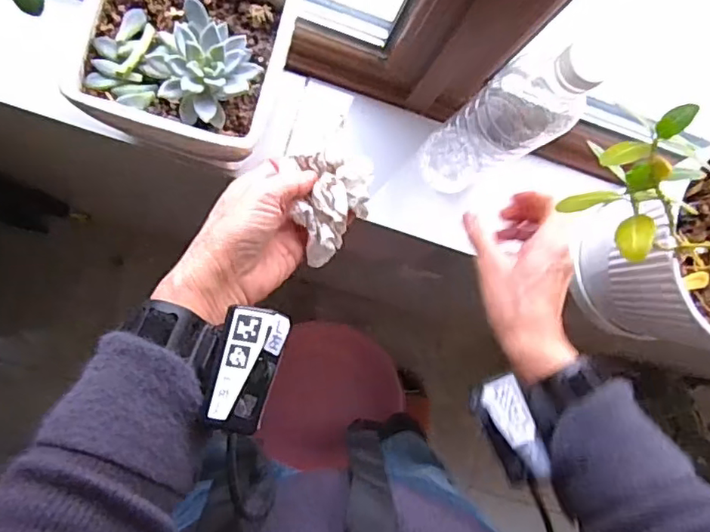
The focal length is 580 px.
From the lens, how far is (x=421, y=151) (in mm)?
593

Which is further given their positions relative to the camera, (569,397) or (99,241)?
(99,241)

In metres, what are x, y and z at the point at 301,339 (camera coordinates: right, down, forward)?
(-0.115, 0.155, 1.213)

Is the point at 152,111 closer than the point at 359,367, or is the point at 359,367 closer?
the point at 152,111

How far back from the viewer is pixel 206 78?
41.5 centimetres

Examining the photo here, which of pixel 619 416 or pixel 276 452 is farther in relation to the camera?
pixel 276 452

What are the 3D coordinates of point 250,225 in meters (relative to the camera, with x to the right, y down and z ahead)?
(-0.066, -0.025, 0.358)

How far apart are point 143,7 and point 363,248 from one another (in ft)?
2.786

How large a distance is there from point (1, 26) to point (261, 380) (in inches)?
23.02

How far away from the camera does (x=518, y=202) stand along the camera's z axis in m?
0.488

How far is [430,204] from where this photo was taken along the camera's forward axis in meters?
0.582

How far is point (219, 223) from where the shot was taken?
36.2 centimetres

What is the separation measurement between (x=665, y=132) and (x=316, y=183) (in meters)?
0.224

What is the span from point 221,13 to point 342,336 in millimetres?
842

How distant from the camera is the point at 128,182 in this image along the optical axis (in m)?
1.255

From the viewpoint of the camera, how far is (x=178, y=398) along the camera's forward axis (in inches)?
12.11

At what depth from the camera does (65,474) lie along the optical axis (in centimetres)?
26.6

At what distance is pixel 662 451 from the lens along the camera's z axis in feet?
1.232

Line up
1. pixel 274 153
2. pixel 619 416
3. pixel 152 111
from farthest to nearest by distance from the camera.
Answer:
1. pixel 274 153
2. pixel 152 111
3. pixel 619 416

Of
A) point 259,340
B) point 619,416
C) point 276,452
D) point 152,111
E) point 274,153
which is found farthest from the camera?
point 276,452

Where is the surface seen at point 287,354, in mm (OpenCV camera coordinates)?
(-145, 187, 1215)

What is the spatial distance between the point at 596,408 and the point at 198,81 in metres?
0.354

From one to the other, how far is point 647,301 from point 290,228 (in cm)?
32.2
